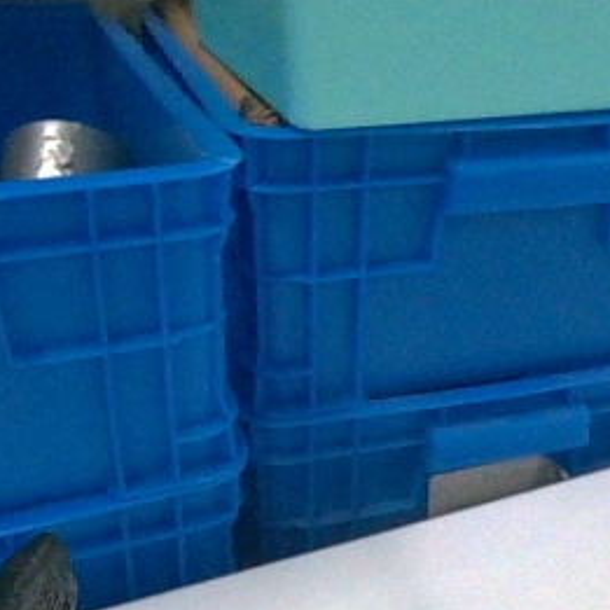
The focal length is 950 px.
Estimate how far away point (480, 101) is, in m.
0.460
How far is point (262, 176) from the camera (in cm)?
44.9
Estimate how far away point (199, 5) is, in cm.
57.7
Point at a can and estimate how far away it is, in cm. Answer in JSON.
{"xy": [61, 150], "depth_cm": 55.8}
